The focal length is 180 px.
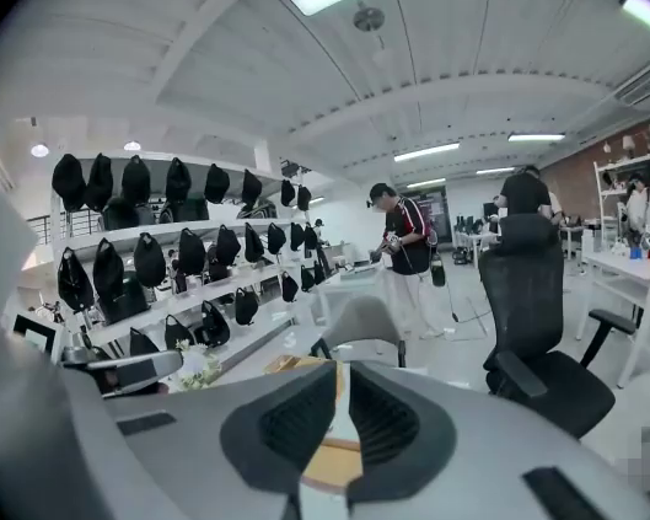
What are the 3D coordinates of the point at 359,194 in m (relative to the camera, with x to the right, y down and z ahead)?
(1.010, -1.972, 5.392)

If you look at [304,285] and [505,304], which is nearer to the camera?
[505,304]

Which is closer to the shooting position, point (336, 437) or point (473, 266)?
point (336, 437)

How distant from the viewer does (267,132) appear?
7.512 ft

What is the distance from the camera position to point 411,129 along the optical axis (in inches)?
110.03

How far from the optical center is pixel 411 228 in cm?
158.1

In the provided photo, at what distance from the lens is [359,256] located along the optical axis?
18.920 ft

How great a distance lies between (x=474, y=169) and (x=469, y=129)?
1934 mm

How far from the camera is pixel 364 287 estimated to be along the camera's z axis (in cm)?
163.4

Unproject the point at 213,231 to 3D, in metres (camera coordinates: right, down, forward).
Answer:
(-0.808, -0.209, 1.255)

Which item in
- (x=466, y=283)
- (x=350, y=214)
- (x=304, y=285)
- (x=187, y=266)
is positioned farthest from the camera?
(x=350, y=214)

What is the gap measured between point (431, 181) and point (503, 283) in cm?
519.1

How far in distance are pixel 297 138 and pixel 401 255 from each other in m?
2.312

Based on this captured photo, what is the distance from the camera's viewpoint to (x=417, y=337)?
5.903 ft

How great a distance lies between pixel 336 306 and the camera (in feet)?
6.365

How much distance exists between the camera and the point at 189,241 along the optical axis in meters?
0.908

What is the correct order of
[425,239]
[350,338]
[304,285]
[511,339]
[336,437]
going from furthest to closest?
[304,285] → [425,239] → [350,338] → [511,339] → [336,437]

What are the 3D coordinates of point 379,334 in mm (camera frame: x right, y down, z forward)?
(326, 459, 1050)

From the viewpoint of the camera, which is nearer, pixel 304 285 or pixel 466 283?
pixel 304 285

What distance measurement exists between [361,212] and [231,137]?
13.595 ft

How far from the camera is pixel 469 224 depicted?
3890mm

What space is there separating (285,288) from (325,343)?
0.662 metres

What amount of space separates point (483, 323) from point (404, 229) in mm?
1454
